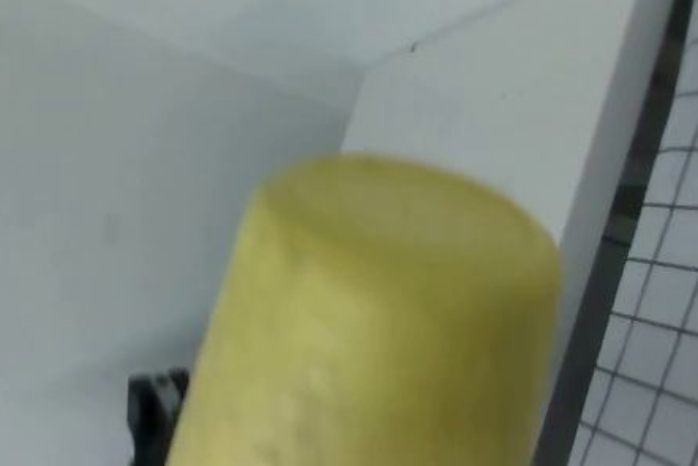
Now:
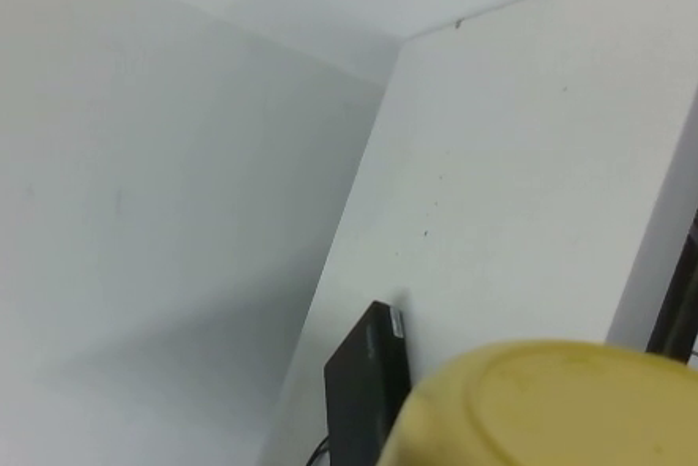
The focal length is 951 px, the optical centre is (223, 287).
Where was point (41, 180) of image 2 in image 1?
[33, 206]
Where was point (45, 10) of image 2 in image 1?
[32, 48]
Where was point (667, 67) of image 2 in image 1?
[587, 68]
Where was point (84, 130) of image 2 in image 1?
[72, 158]
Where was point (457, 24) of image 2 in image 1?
[412, 48]
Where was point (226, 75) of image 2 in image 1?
[203, 104]
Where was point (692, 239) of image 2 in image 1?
[616, 217]
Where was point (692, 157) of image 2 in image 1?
[611, 144]
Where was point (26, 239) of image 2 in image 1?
[19, 261]
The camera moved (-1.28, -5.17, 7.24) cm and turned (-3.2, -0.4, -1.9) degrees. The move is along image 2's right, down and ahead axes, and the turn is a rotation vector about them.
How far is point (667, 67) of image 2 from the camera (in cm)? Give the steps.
Match in image 1: (587, 68)
Lens distortion: small
With the camera's turn undone = (587, 68) rotated by (3.2, 0.4, 1.9) degrees = (608, 23)
Parallax in x = 608 - 667 = -59 px
Pixels from centre = 608 - 223 = 385 px
Depth = (focal length · move right - pixels from centre · move ahead) / parallax = (951 · (-1.28) - 385 · 7.24) / (-59) = (-1217.28 - 2787.4) / (-59) = -4004.68 / (-59) = 67.9 cm
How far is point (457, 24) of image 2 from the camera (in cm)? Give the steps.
Match in image 1: (412, 48)
Lens distortion: small
With the camera's turn undone = (412, 48) rotated by (3.2, 0.4, 1.9) degrees = (431, -3)
Parallax in y = -3 - 24 = -27 px
Pixels from centre = -3 - 287 = -290 px
Depth = (focal length · move down - pixels from centre · move ahead) / parallax = (951 · (-5.17) - (-290) · 7.24) / (-27) = (-4916.67 - (-2099.6)) / (-27) = -2817.07 / (-27) = 104.3 cm
